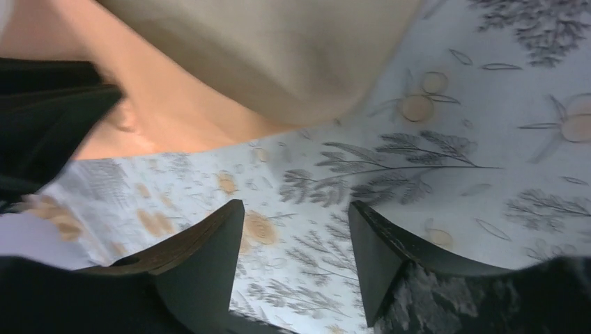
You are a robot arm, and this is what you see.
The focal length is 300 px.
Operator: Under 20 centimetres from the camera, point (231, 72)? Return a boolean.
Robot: true
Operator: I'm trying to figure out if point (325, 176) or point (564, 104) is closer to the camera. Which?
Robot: point (564, 104)
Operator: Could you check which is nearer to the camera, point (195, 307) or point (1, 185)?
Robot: point (195, 307)
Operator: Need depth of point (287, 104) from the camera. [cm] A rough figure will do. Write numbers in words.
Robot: fourteen centimetres
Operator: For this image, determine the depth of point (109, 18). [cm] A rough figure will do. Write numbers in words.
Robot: sixteen centimetres
